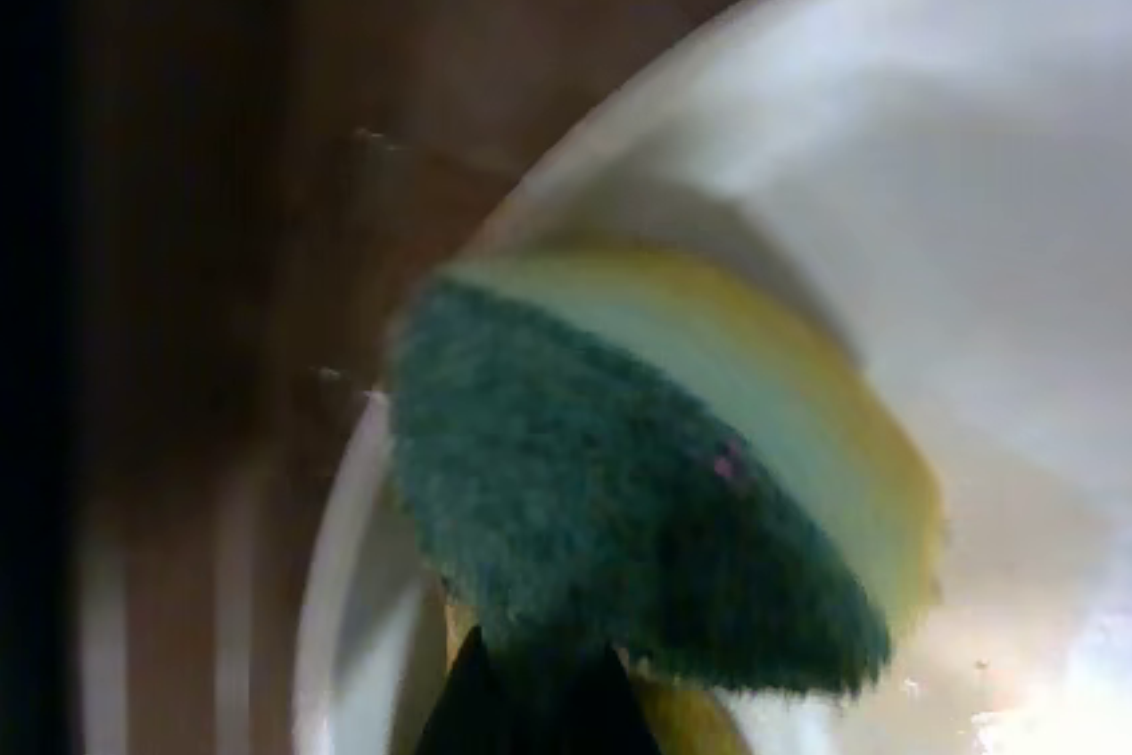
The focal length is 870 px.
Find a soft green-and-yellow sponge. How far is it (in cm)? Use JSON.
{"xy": [651, 493], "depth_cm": 7.7}
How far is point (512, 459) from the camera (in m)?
0.078
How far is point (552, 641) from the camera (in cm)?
7.8
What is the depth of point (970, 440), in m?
0.106
